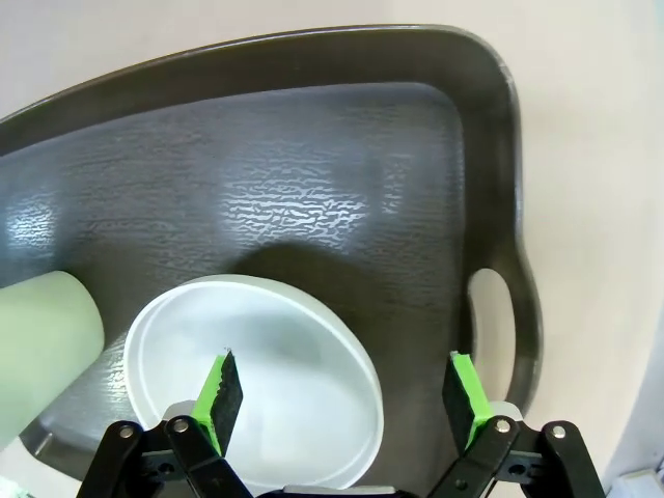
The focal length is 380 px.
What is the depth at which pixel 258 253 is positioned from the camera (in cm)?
18.0

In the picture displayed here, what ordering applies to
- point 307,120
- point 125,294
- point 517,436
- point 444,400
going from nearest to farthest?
point 517,436
point 444,400
point 307,120
point 125,294

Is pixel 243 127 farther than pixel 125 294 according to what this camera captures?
No

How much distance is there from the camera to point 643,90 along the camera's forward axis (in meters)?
0.14

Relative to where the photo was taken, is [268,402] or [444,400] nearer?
[444,400]

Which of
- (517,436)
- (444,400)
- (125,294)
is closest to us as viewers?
(517,436)

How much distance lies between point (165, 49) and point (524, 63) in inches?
6.99

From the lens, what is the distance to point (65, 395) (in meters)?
0.23

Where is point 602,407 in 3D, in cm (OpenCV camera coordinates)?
(16.8, 9.6, 18.4)

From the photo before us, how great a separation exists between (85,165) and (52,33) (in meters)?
0.10

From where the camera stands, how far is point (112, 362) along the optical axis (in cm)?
20.9

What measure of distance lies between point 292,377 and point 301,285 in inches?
1.77

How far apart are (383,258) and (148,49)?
16.5cm

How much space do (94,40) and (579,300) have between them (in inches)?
12.15

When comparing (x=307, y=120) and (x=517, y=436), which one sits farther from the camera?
(x=307, y=120)

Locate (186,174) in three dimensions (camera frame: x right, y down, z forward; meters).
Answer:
(-0.075, -0.041, 0.174)

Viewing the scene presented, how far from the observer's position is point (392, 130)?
0.16 m

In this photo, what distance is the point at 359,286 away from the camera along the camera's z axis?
179mm

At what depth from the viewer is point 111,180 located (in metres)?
0.18

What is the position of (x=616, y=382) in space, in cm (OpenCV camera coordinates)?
(17.3, 7.8, 17.9)

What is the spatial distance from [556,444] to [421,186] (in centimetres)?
11.9

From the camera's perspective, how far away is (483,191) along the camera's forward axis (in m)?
0.15

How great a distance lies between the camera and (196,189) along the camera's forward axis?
0.17m
